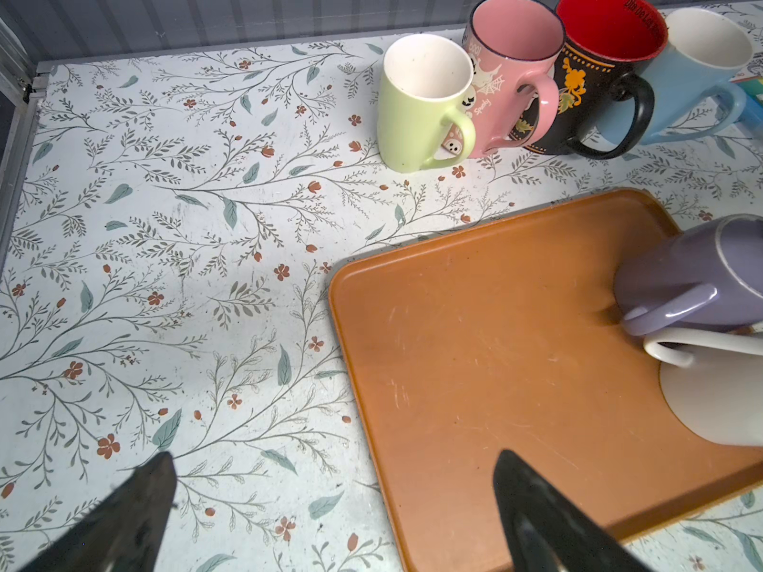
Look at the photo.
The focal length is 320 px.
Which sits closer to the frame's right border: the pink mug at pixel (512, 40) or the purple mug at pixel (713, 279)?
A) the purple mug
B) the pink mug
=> A) the purple mug
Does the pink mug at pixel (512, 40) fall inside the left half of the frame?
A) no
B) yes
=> A) no
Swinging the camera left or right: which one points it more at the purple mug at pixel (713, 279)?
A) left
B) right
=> B) right
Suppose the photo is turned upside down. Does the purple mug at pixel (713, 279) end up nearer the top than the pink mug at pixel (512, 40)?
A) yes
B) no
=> A) yes
